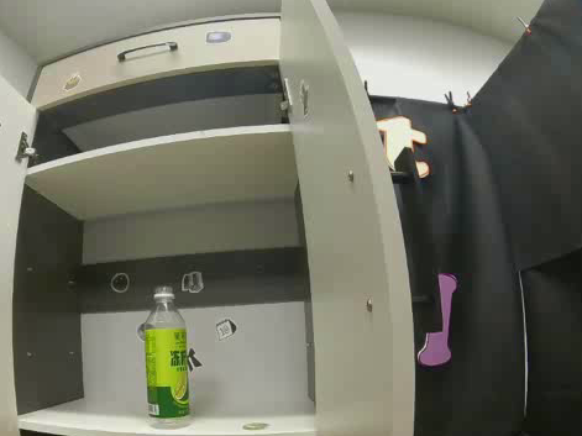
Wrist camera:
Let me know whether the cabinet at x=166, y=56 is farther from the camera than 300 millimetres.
yes

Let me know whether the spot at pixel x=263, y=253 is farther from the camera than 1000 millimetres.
no

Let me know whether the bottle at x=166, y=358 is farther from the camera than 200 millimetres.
yes

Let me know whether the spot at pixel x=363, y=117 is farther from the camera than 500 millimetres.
no

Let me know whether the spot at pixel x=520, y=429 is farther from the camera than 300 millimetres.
yes

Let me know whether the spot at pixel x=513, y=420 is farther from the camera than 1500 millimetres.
no

